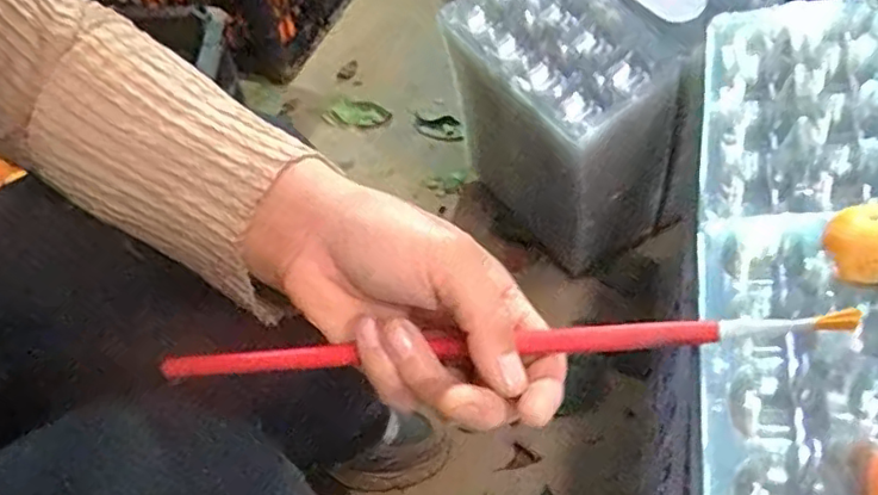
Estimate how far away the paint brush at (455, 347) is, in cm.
27.0
